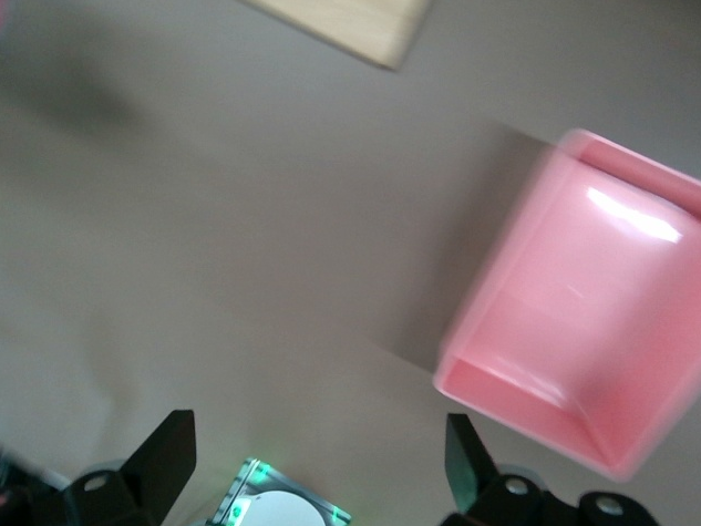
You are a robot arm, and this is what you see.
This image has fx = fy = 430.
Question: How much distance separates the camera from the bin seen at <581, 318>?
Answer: 54.6 cm

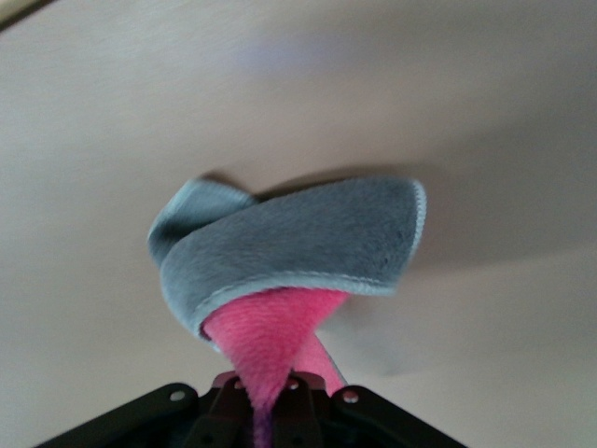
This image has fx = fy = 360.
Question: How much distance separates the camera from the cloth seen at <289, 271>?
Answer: 15.1 cm

